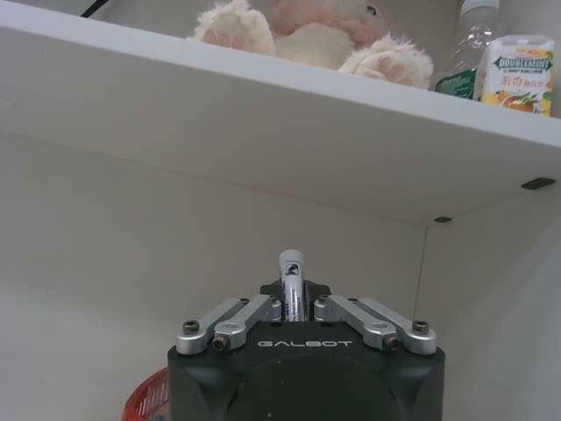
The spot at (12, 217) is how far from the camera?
41.2 centimetres
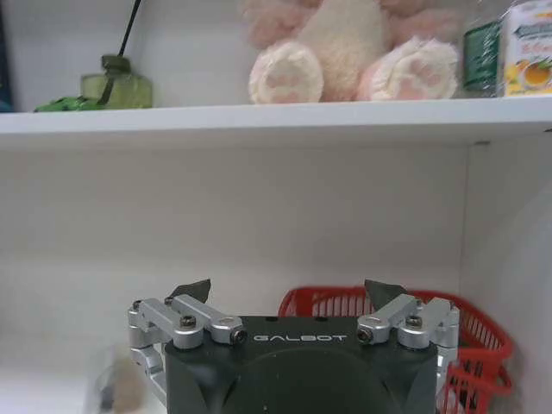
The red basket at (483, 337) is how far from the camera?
39.5 centimetres
